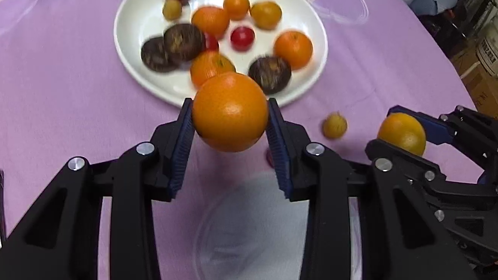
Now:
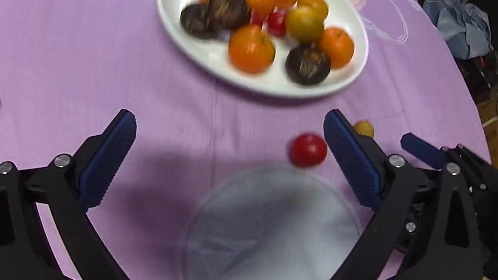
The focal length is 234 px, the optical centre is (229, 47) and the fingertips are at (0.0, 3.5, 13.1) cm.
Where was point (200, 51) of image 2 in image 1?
[165, 86]
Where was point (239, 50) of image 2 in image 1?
[200, 78]
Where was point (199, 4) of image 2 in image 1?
[155, 38]
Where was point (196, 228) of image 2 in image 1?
[203, 244]
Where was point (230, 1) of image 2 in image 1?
[183, 32]
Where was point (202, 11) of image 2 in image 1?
[160, 46]
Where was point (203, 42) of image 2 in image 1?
[166, 74]
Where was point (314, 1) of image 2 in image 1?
[265, 6]
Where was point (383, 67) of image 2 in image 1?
[347, 51]
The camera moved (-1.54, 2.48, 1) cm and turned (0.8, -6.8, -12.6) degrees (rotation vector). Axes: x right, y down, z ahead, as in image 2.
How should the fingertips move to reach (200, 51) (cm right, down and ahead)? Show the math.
In image 1: (165, 86)
Lens distortion: small
Corrected for the turn = (165, 86) rotated by (-0.8, 6.8, 12.6) degrees = (187, 77)
Parallax in y = 77 − 51 = 26 px
Pixels from centre = 77 − 47 = 30 px
Depth = (focal length × move down − pixels from centre × move ahead) / parallax = (234 × 2.48 − 30 × 1) / 26 = (580.32 − 30) / 26 = 550.32 / 26 = 21.2 cm
Right of the camera = (x − centre x) × depth / focal length = (200 − 229) × 21.2 / 234 = -2.6 cm
Down from the camera = (y − centre y) × depth / focal length = (51 − 47) × 21.2 / 234 = 0.4 cm
From the fingertips = (right, down, depth) − fingertips = (-2.6, 0.4, 21.2) − (0.0, 3.5, 13.1) = (-2.6, -3.1, 8.1) cm
Would the fingertips close on that exact spot? no
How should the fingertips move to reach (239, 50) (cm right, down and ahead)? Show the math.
In image 1: (200, 78)
Lens distortion: small
Corrected for the turn = (200, 78) rotated by (-0.8, 6.8, 12.6) degrees = (221, 77)
Parallax in y = 77 − 50 = 27 px
Pixels from centre = 77 − 47 = 30 px
Depth = (focal length × move down − pixels from centre × move ahead) / parallax = (234 × 2.48 − 30 × 1) / 27 = (580.32 − 30) / 27 = 550.32 / 27 = 20.4 cm
Right of the camera = (x − centre x) × depth / focal length = (239 − 229) × 20.4 / 234 = 0.9 cm
Down from the camera = (y − centre y) × depth / focal length = (50 − 47) × 20.4 / 234 = 0.3 cm
From the fingertips = (right, down, depth) − fingertips = (0.9, 0.3, 20.4) − (0.0, 3.5, 13.1) = (0.9, -3.2, 7.3) cm
Would the fingertips close on that exact spot? no
